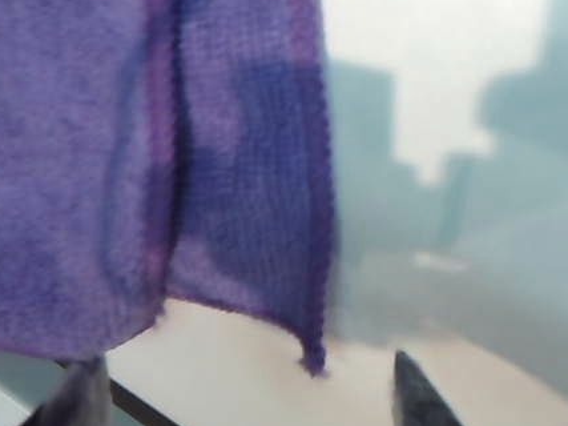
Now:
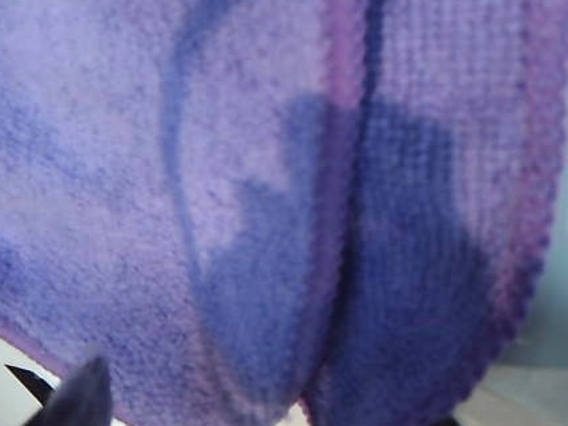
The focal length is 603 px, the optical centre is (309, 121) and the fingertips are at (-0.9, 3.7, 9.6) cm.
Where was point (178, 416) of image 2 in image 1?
[50, 327]
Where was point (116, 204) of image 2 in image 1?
out of view
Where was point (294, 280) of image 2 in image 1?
[138, 176]
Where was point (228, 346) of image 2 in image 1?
[89, 251]
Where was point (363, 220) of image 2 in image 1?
[189, 115]
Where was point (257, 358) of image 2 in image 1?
[114, 251]
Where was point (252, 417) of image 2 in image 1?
[115, 309]
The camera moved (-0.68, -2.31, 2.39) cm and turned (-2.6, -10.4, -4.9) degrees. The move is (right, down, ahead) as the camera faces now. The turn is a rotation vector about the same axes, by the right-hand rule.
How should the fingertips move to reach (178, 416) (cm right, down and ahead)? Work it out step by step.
Match in image 1: (50, 327)
Lens distortion: small
Corrected for the turn = (50, 327) rotated by (2.6, 10.4, 4.9) degrees = (160, 269)
Shift in y = 269 - 416 = -147 px
Pixels from centre = 269 - 121 = 148 px
Depth = (focal length · move down - pixels from centre · move ahead) / shift = (603 · (-2.31) - 148 · 2.39) / (-147) = (-1392.93 - 353.72) / (-147) = -1746.65 / (-147) = 11.9 cm
Right of the camera = (x - centre x) · depth / focal length = (178 - 309) · 11.9 / 603 = -2.6 cm
Down from the camera = (y - centre y) · depth / focal length = (416 - 121) · 11.9 / 603 = 5.8 cm
Offset = (right, down, depth) - fingertips = (-2.6, 5.8, 11.9) - (-0.9, 3.7, 9.6) = (-1.7, 2.1, 2.3) cm
Would the fingertips close on that exact spot? no
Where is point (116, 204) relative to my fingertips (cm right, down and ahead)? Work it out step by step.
Match in image 1: out of view, so can't triangulate
Depth by eye ≈ 12.4 cm
Right of the camera = (x - centre x) · depth / focal length = (116 - 309) · 12.4 / 603 = -4.0 cm
Down from the camera = (y - centre y) · depth / focal length = (204 - 121) · 12.4 / 603 = 1.7 cm
Offset = (right, down, depth) - fingertips = (-4.0, 1.7, 12.4) - (-0.9, 3.7, 9.6) = (-3.1, -2.0, 2.8) cm
Would the fingertips close on that exact spot? no
